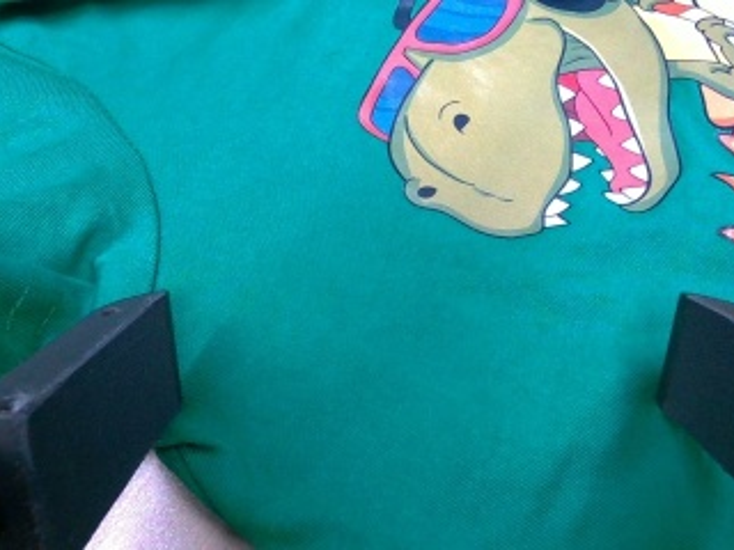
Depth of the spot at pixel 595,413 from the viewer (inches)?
3.7 in.
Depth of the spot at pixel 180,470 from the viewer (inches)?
3.6 in.
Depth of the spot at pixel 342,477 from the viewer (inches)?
3.5 in.
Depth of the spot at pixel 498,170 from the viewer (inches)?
4.7 in.
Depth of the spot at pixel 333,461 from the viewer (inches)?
3.5 in.
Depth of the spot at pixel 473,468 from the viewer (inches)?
3.5 in.
